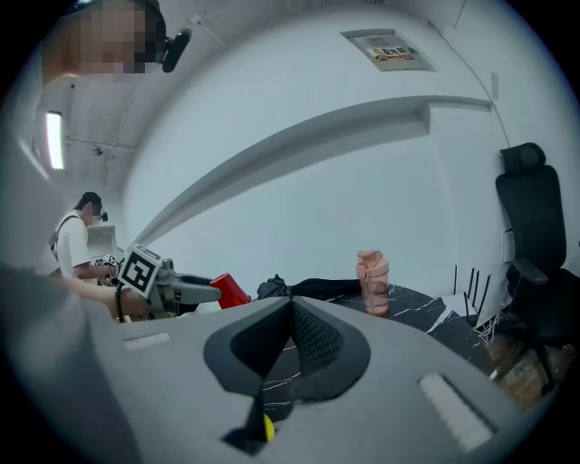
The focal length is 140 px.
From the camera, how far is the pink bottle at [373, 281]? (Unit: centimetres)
29.7 centimetres.

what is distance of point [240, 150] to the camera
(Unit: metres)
Looks like 0.654 metres.

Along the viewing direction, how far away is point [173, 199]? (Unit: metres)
Depth: 0.911 metres.

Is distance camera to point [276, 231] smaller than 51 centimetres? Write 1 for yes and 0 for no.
0

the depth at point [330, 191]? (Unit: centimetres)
I'd say 68.5 centimetres.

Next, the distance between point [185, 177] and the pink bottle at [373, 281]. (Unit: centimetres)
I get 124.4 centimetres.

